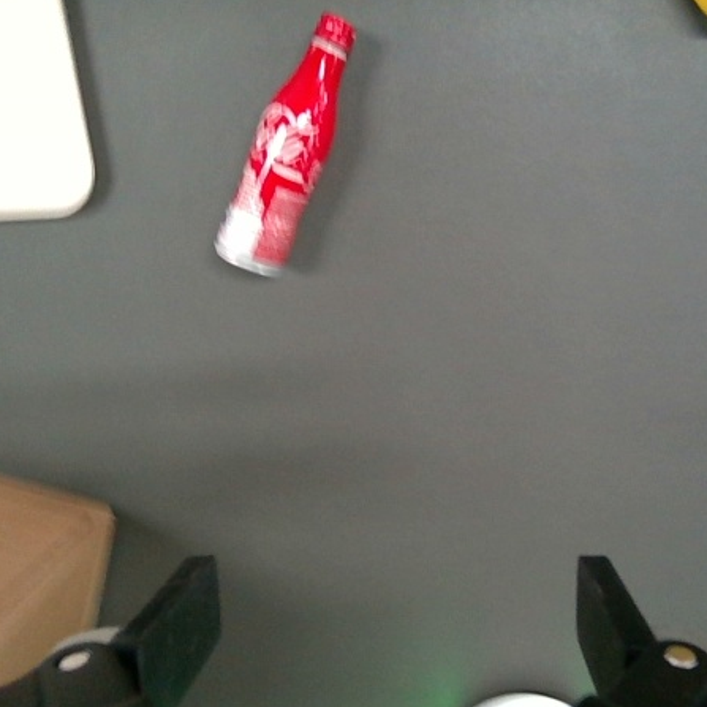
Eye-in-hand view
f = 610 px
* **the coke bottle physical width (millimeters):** 51
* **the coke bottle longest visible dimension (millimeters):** 187
